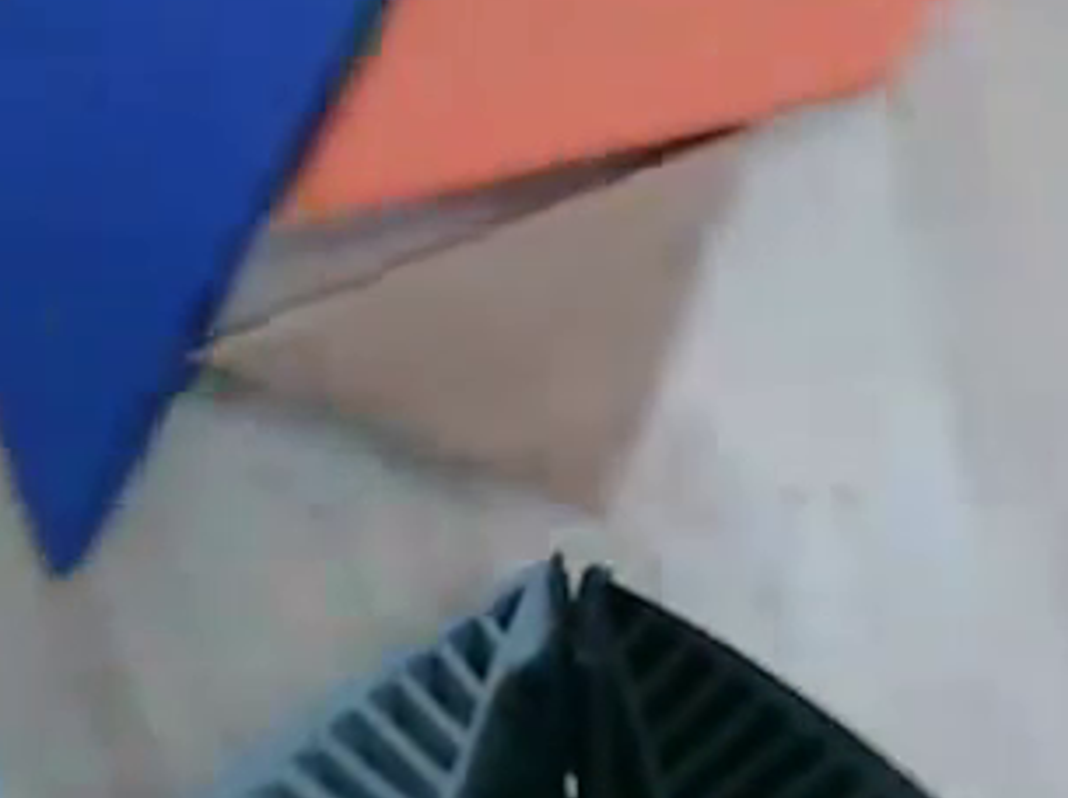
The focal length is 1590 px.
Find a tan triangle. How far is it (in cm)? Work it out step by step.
Location: (509, 351)
Opposite edges: (468, 244), (574, 503)
Size in the image = √((574 - 468)² + (503 - 244)²) = 280 px
Physical size ≈ 2.6 cm
Depth = focal length · physical size / size in the image = 1590 · 2.6 / 280 = 14.8 cm
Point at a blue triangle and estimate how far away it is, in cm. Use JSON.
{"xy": [96, 99], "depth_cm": 13.2}
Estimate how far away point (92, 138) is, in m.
0.132
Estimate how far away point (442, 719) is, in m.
0.109
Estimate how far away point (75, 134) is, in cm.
13.2
